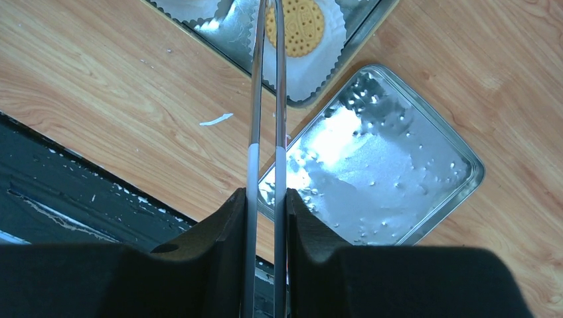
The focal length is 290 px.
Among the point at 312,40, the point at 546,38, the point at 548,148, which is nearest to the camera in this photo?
the point at 312,40

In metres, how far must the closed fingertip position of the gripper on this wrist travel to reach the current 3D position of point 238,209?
0.04

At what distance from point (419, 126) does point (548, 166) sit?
0.16 meters

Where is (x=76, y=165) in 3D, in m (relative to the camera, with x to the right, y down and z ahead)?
(-0.205, 0.009, 0.286)

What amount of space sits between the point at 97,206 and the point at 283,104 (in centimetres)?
25.7

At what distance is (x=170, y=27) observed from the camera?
24.3 cm

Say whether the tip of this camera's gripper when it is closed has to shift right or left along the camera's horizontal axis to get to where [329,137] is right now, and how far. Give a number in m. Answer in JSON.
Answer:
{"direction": "right", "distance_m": 0.056}

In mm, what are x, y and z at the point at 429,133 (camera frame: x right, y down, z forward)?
(151, -24, 285)

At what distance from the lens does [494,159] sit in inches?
11.81

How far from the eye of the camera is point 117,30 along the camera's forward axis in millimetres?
243

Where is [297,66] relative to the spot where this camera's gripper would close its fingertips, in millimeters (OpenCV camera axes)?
(21, -97, 93)

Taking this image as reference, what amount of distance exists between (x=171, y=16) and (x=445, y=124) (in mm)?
267

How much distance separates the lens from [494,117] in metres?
0.28

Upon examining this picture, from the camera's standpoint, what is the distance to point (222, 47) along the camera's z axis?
245 millimetres

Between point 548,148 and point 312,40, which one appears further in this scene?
point 548,148

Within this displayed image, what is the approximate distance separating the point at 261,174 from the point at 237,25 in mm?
141

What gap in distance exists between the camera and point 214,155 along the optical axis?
28.7 cm

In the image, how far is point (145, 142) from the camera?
0.916ft

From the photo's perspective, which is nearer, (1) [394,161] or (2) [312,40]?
(2) [312,40]

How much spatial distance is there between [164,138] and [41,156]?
125 millimetres

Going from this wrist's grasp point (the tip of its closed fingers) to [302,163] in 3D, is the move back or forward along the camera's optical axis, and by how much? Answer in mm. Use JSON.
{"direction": "forward", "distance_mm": 141}

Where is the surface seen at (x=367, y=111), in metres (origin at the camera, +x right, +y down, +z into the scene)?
(0.085, -0.044, 0.274)

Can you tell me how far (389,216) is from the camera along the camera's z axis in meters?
0.32

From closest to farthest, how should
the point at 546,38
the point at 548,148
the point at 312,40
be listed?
the point at 312,40, the point at 546,38, the point at 548,148

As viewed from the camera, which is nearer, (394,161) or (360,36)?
(360,36)

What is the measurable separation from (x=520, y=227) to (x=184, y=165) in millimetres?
390

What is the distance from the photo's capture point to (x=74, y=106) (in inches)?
10.42
